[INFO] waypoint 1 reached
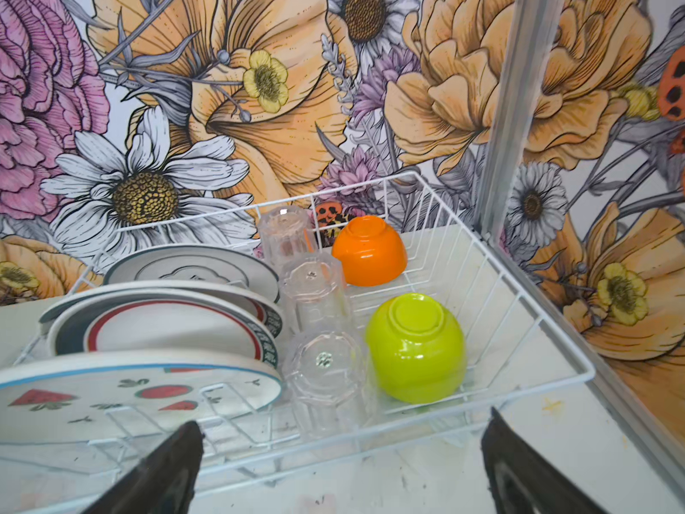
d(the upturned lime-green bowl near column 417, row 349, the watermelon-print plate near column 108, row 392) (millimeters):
252
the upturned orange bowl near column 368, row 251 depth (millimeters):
389
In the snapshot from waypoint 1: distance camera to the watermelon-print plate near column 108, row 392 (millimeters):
213
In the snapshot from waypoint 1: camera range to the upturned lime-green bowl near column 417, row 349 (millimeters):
262
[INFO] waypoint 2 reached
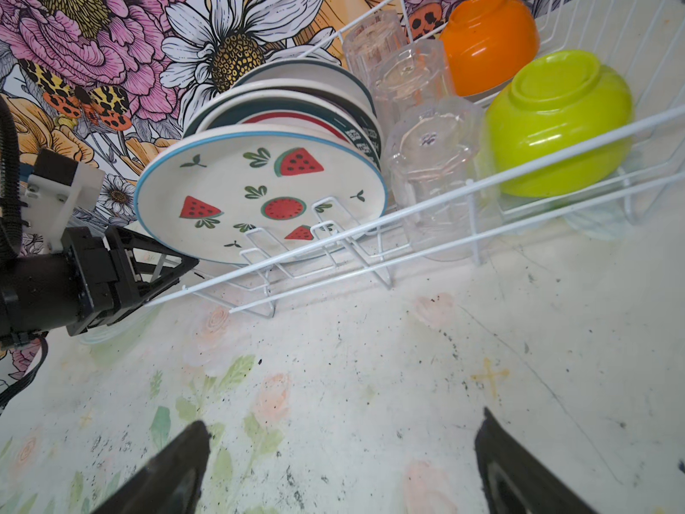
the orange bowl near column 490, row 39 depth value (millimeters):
311
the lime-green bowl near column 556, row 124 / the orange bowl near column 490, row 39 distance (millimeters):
157
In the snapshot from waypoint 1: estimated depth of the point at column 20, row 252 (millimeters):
477
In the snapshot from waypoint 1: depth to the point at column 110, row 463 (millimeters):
285
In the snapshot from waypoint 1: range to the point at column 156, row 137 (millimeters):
412
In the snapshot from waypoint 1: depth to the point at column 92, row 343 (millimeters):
220
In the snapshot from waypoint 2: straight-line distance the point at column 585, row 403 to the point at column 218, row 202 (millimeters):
297
